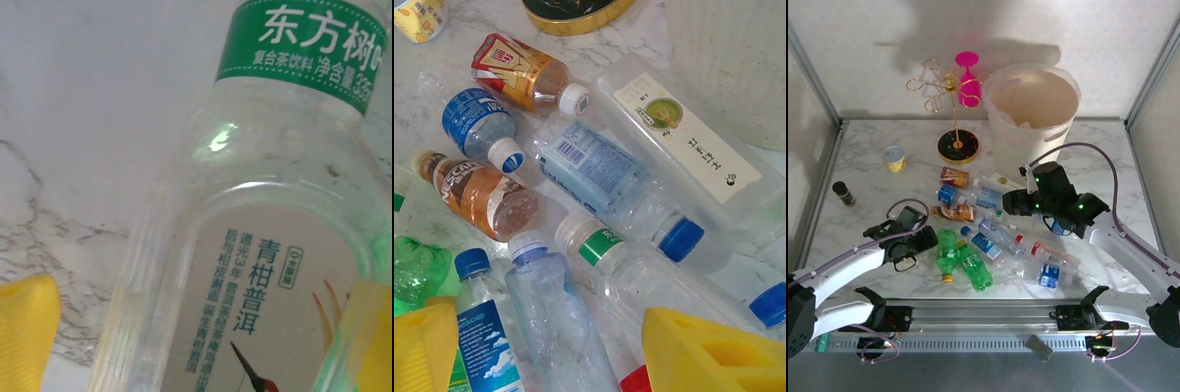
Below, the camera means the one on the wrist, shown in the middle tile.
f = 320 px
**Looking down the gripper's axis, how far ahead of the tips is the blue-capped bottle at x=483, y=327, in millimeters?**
115 mm along the approach axis.

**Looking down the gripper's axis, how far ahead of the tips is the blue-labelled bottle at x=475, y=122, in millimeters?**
237 mm along the approach axis.

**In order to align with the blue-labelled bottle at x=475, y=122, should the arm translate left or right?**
Confirmed: left.

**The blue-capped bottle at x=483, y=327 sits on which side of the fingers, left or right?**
Left for the blue-capped bottle at x=483, y=327.

